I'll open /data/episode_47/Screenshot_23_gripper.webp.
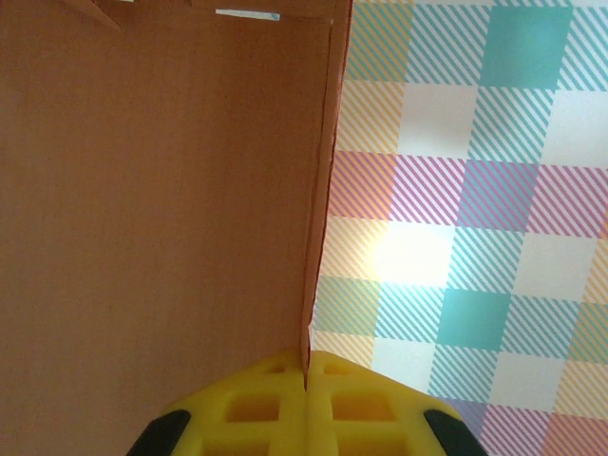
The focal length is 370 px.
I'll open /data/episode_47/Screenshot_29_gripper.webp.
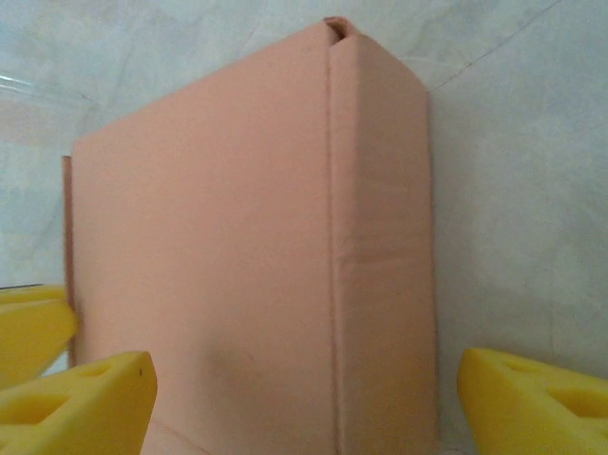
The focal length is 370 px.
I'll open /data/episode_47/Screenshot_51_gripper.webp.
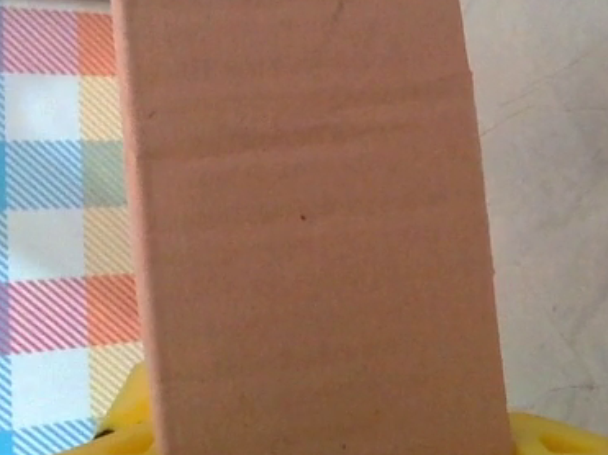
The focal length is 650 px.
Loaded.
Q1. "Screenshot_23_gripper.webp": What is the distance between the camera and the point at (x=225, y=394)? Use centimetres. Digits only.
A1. 7.1

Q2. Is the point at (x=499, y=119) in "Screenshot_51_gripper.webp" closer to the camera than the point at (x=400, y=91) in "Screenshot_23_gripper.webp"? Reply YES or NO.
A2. YES

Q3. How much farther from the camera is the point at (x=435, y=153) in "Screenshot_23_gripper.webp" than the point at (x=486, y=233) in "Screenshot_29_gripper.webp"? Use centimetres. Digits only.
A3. 37.6

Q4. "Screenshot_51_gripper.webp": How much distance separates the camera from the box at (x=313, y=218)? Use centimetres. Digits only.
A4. 7.4

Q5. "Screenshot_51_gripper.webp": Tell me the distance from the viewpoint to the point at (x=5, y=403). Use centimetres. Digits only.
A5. 78.4

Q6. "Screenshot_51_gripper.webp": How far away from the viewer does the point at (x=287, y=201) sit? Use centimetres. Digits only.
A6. 7.4

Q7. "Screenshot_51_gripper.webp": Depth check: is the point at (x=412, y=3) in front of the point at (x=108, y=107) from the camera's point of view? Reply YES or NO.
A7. YES

